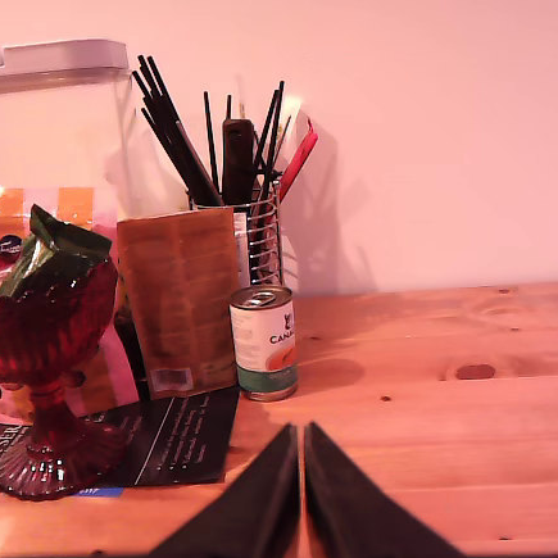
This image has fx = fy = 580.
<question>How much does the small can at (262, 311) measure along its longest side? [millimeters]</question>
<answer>106 millimeters.</answer>
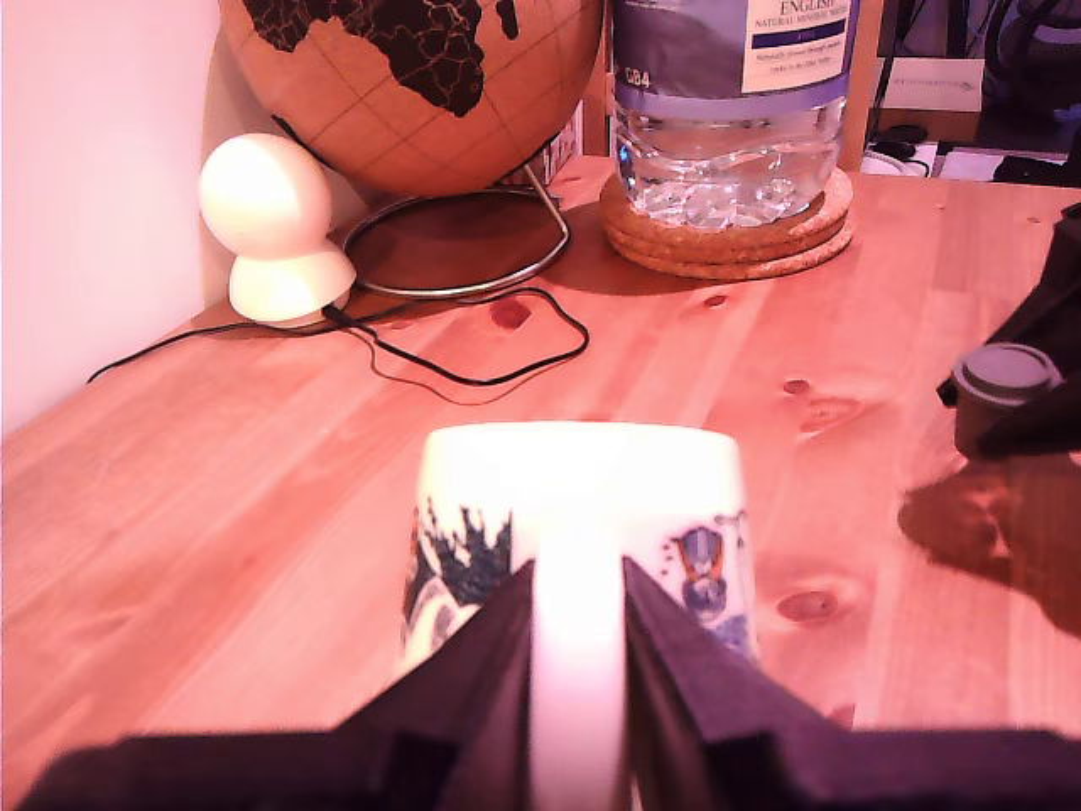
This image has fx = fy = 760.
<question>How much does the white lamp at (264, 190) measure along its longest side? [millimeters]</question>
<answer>121 millimeters.</answer>
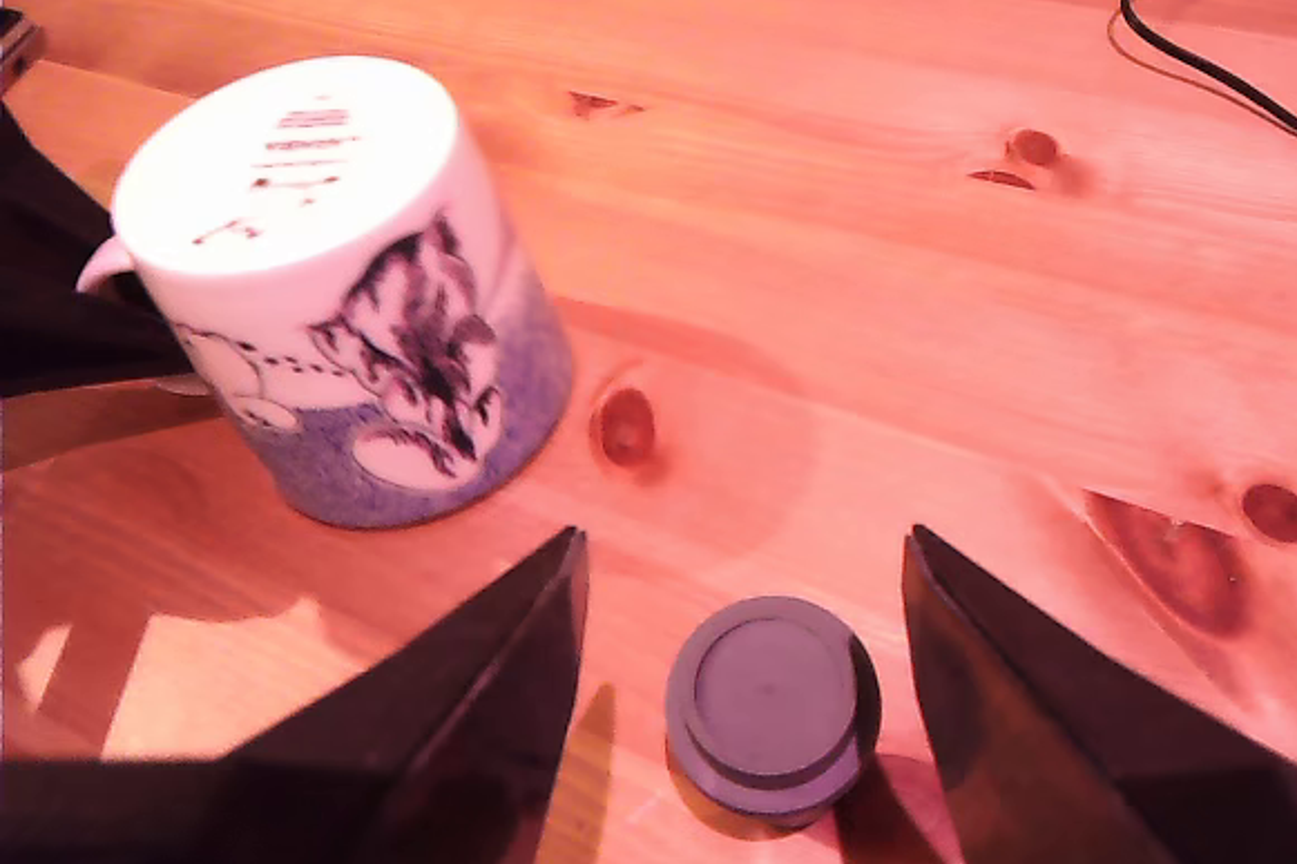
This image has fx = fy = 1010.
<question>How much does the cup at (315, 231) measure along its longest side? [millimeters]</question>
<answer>113 millimeters.</answer>
